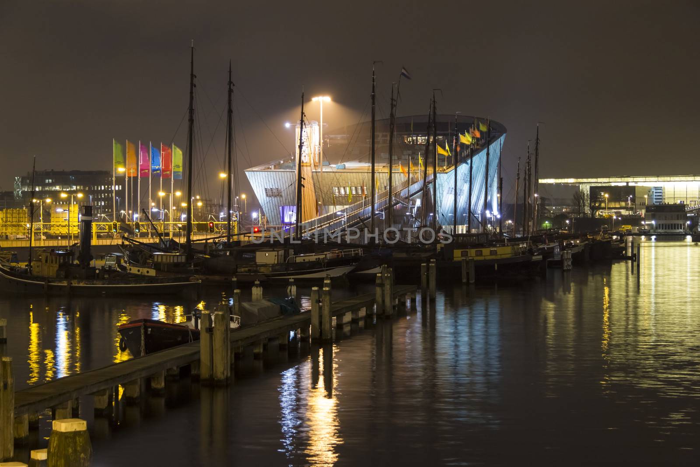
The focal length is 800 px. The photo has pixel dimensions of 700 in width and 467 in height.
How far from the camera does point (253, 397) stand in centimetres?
1906

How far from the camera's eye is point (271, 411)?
17844 millimetres

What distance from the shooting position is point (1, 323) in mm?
28922

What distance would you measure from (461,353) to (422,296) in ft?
59.3

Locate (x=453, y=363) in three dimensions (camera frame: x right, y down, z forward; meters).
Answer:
(3.11, 3.91, 23.92)

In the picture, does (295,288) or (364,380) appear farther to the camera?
(295,288)

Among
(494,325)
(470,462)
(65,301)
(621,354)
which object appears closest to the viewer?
(470,462)

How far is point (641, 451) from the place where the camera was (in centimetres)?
1490

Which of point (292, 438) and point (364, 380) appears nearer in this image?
point (292, 438)

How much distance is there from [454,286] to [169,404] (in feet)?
117

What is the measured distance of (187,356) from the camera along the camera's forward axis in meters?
19.3

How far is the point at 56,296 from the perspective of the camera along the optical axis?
46.8m

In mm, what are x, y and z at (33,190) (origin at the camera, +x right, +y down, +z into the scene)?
(-24608, -3363, 61875)

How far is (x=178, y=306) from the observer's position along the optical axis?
41875 millimetres

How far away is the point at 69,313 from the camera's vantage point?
39.2 m

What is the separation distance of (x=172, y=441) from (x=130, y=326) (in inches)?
327

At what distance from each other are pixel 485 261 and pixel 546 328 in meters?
24.0

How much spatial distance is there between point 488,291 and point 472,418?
31888mm

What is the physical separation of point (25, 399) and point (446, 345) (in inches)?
624

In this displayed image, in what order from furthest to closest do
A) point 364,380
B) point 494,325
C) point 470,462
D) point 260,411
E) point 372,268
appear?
point 372,268 → point 494,325 → point 364,380 → point 260,411 → point 470,462

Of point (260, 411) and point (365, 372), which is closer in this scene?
point (260, 411)

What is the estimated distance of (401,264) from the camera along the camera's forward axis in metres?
55.1

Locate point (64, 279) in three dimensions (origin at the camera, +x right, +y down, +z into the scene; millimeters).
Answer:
(-16809, 2709, 47000)
